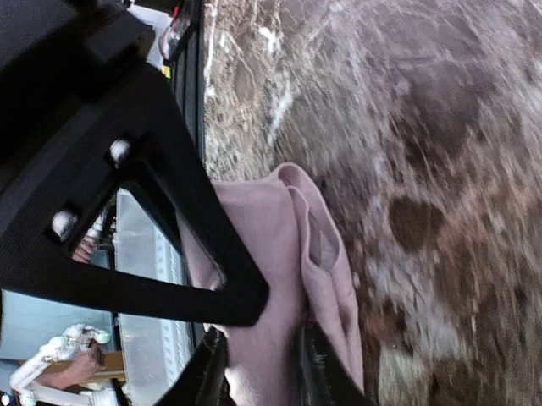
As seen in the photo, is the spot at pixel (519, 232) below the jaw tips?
No.
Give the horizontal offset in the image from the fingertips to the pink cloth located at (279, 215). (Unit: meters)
From here, 0.005m to the right.
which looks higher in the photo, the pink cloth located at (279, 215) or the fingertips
The pink cloth located at (279, 215) is higher in the photo.
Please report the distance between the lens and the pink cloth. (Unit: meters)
Its depth is about 0.095m.
